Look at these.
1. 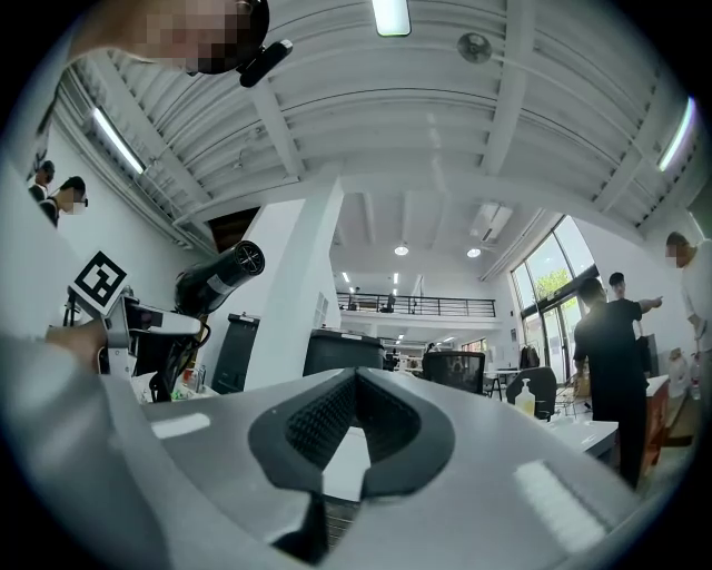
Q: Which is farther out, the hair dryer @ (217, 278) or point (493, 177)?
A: Point (493, 177)
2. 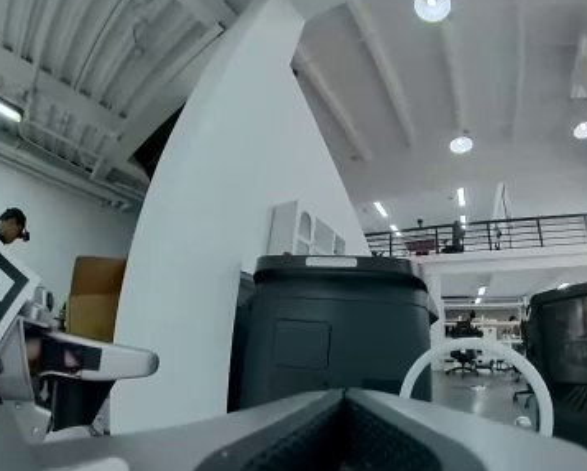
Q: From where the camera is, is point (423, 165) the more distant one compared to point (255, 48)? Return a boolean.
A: True
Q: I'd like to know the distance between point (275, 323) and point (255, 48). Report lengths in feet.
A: 3.1 feet
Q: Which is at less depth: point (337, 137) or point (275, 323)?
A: Point (275, 323)
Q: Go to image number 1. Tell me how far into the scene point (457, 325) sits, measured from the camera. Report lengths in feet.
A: 19.9 feet
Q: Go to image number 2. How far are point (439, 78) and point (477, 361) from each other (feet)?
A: 22.0 feet
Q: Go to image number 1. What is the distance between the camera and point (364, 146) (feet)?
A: 4.3 feet
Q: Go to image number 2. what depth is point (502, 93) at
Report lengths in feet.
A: 12.6 feet
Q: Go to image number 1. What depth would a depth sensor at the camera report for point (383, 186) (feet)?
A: 4.7 feet
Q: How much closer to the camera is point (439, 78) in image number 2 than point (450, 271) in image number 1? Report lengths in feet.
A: 6.9 feet
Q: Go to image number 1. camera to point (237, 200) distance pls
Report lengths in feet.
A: 5.6 feet
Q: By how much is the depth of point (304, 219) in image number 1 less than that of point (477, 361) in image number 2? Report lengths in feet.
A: 11.0 feet
